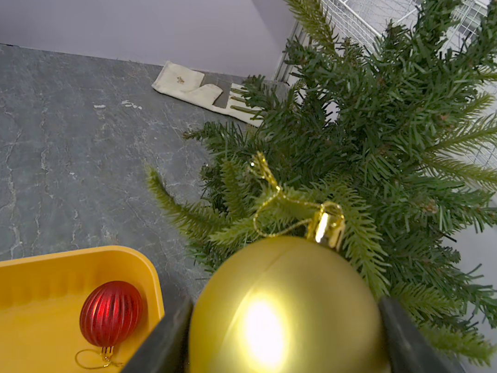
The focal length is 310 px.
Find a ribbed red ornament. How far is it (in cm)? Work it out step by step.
Location: (112, 306)
Edges: (90, 293), (130, 333)
Apparent span = √((130 − 90)² + (333 − 293)²) = 57 px
Real span ≈ 5.4 cm
Depth = focal length × real span / apparent span = 310 × 5.4 / 57 = 29.4 cm
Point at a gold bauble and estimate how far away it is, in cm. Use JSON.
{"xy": [288, 356], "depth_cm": 6.6}
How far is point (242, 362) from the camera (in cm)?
6.7
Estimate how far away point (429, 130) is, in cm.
18.5
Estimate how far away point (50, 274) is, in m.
0.320
